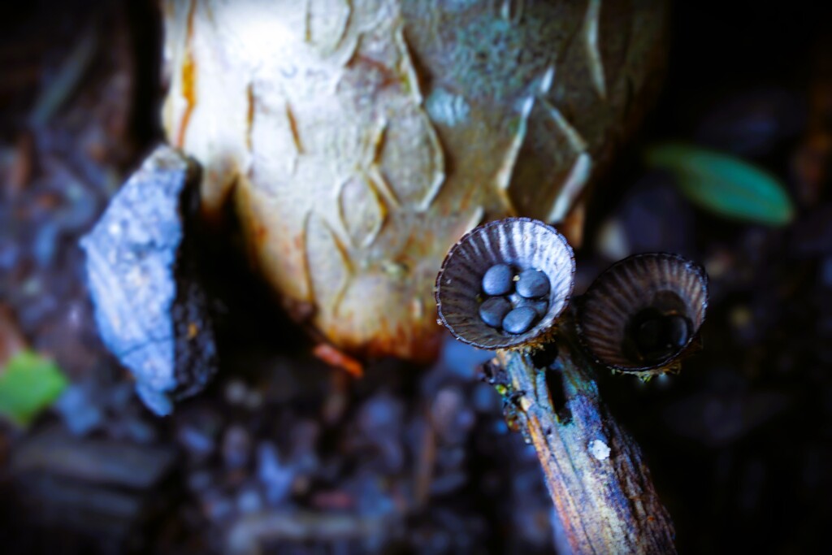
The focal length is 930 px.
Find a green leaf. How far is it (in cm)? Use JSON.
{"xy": [724, 183], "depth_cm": 6.5}
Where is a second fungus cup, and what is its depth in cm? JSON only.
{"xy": [644, 311], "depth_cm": 4.3}
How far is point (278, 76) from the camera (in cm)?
5.1
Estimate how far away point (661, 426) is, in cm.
6.4
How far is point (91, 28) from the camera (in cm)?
7.1
